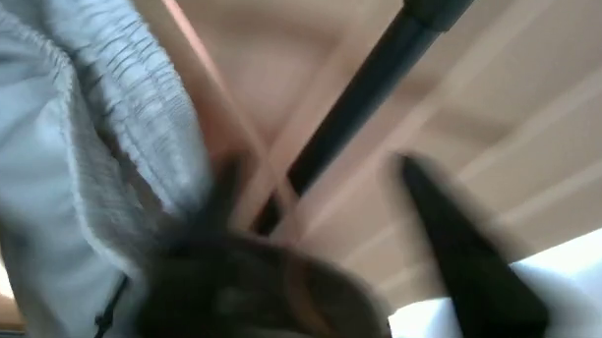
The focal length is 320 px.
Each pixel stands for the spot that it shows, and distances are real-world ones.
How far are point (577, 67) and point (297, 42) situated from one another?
39.1 cm

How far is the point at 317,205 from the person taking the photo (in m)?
0.640

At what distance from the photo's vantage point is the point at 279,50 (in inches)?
13.44

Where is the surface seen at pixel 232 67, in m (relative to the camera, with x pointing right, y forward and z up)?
(-0.077, 0.358, 0.115)

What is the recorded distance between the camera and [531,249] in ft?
2.462

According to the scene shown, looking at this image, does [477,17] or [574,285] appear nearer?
[477,17]

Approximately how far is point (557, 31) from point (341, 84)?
0.268 metres

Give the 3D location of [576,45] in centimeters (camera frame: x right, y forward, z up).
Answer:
(35.1, 40.6, 15.7)

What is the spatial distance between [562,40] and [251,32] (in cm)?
38.5

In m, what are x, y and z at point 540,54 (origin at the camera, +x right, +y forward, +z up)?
(0.310, 0.412, 0.148)

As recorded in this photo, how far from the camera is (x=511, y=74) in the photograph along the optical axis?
0.435 meters

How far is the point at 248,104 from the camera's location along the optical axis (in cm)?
40.0

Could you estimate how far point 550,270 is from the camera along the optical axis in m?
0.738

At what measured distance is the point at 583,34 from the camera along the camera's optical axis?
0.396 m

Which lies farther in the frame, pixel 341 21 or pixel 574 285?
pixel 574 285

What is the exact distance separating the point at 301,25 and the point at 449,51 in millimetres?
192

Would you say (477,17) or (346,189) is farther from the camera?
(346,189)

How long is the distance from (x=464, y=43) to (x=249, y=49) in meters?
0.256

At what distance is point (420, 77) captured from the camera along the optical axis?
415 mm

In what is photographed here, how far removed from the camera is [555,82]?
0.449 meters

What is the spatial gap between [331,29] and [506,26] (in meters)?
0.213
